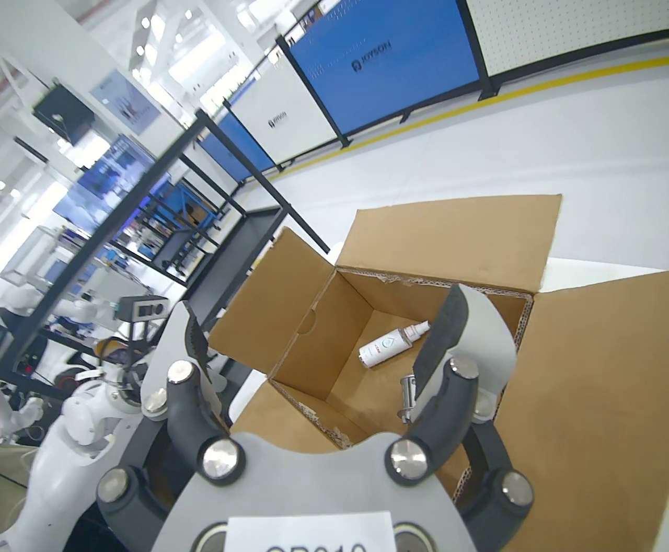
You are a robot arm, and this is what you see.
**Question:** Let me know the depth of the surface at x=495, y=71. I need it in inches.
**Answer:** About 68.4 in.

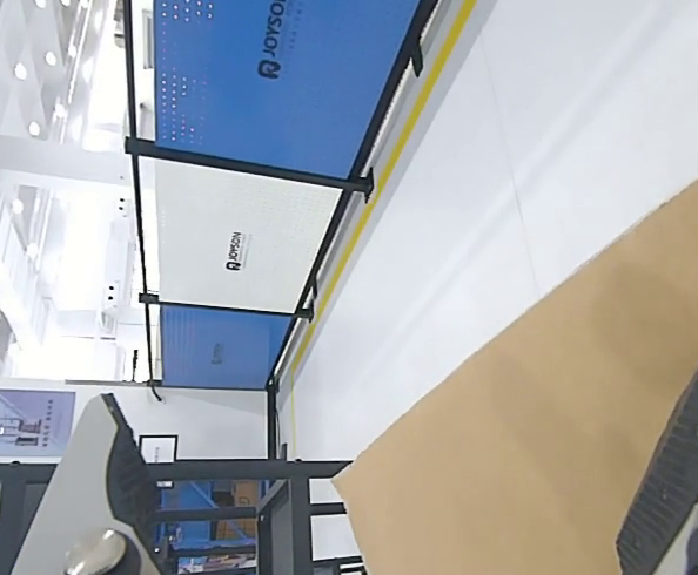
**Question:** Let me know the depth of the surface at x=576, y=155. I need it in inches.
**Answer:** About 55.3 in.

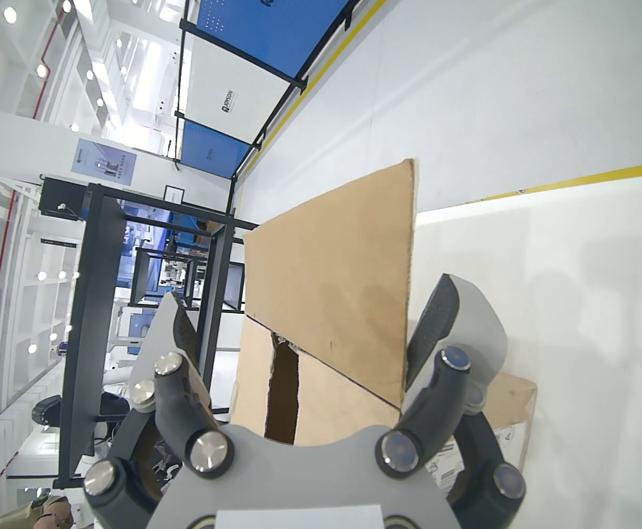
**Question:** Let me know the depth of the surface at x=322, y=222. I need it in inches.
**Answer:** About 6.6 in.

